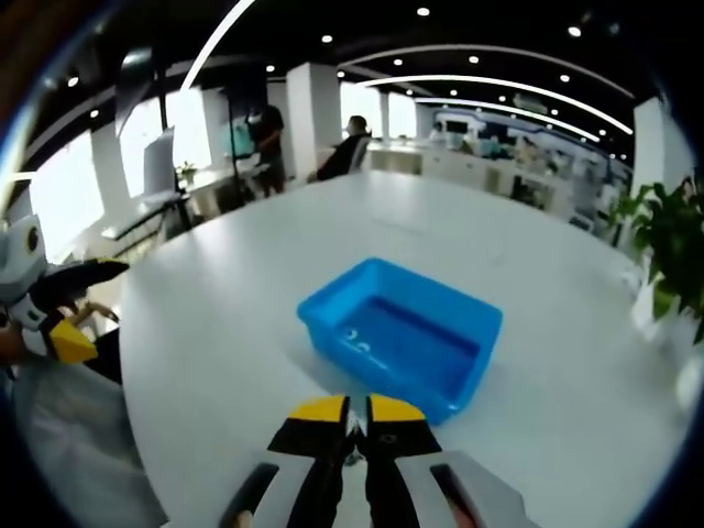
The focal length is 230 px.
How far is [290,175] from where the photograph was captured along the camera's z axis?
396.9 cm

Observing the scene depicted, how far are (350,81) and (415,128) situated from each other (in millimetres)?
2305

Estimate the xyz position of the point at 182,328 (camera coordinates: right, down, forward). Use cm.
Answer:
(-24.6, 7.0, 26.0)

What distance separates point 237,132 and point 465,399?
6.162 feet

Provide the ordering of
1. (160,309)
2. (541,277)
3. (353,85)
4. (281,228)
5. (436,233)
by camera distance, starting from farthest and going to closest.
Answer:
(353,85) > (281,228) > (436,233) > (541,277) > (160,309)

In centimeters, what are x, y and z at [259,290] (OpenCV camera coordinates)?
(-14.2, 1.7, 32.6)

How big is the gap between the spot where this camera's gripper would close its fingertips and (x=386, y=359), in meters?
0.105

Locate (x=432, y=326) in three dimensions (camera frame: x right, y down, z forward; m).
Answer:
(0.090, 0.054, 0.252)

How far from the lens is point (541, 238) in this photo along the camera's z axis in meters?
0.458

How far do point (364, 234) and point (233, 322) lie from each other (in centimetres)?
29.9

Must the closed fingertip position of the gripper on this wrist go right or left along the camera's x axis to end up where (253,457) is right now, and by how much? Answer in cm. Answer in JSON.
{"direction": "left", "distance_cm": 3.3}

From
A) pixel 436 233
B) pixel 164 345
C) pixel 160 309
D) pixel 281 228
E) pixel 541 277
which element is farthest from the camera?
pixel 281 228

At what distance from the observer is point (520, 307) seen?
27.2 cm

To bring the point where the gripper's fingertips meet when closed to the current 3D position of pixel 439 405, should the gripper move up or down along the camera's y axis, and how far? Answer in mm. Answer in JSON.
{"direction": "down", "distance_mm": 27}

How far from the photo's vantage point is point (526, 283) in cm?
31.5

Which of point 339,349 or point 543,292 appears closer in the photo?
point 339,349

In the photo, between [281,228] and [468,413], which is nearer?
[468,413]

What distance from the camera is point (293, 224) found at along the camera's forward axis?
1.726 feet

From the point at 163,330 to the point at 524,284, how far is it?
22.64 inches

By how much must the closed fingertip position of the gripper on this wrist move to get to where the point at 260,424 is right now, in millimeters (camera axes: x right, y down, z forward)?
(-89, 68, 42)

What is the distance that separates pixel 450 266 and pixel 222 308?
1.178 ft

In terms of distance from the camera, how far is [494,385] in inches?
7.31

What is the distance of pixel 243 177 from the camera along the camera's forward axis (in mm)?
1716

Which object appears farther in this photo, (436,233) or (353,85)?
(353,85)

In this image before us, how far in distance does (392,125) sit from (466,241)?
5865 mm

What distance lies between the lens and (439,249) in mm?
408

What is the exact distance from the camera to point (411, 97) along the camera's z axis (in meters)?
4.579
